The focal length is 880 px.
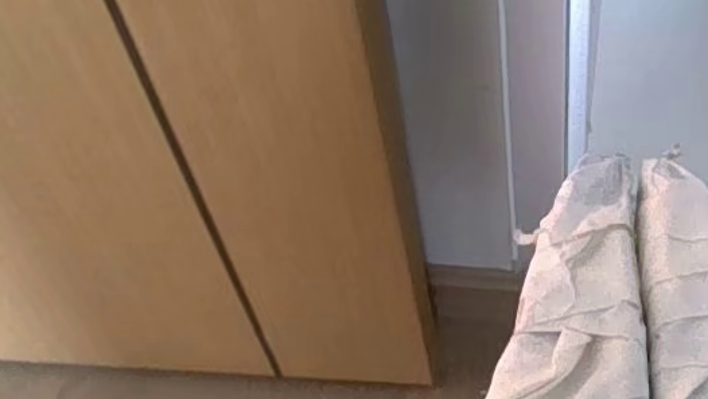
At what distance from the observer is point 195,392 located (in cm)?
93.4

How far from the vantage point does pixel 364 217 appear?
0.691 meters

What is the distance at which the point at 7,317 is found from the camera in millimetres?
911

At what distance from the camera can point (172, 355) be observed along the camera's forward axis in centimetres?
90.9

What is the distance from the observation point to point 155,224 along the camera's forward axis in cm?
74.9

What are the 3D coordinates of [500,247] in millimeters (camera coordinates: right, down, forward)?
(146, 47, 863)

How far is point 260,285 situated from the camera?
788mm

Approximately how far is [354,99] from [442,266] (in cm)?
34.2

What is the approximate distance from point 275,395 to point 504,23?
452mm

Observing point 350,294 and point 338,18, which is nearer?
point 338,18

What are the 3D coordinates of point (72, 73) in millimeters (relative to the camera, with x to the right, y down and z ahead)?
(-181, -83, 635)

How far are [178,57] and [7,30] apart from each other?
0.107 meters

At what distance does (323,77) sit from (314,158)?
0.079m

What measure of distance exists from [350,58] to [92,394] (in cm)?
54.9

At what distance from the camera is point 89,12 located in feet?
1.933

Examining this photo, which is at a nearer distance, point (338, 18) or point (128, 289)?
point (338, 18)

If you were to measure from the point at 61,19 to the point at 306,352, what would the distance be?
0.392m

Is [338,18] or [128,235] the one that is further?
[128,235]

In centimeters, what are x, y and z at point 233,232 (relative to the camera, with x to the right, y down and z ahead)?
(-9.1, 2.7, 73.7)

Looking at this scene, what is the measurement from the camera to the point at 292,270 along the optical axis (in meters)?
0.762

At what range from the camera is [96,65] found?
62.3 cm
